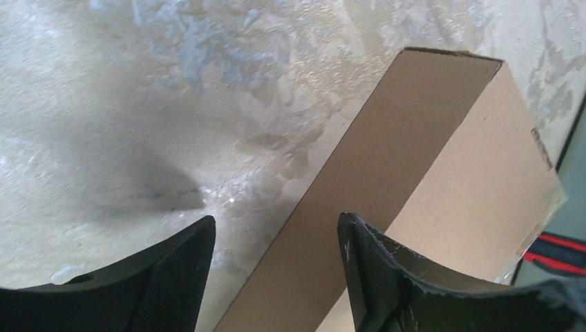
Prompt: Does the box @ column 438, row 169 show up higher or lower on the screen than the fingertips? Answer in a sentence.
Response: In the photo, the box @ column 438, row 169 appears higher than the fingertips.

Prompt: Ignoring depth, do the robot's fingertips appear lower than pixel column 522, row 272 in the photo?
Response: No.

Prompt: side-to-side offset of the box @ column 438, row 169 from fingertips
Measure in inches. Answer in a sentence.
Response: The left-right offset of the box with respect to the end effector is 3.0 inches to the right.

